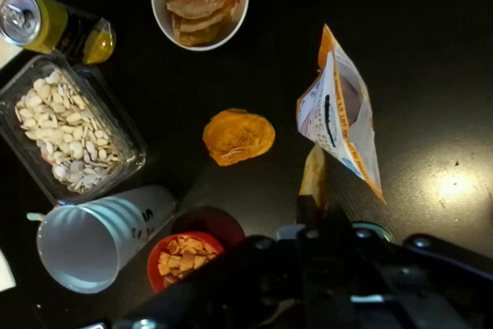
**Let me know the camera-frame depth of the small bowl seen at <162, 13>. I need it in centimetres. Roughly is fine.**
About 42cm.

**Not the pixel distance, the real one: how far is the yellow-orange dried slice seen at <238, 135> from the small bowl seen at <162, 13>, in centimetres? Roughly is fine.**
About 17cm.

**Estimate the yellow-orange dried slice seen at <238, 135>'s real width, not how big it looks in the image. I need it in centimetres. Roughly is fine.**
About 10cm.

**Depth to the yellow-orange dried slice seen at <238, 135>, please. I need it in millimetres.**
About 485mm.

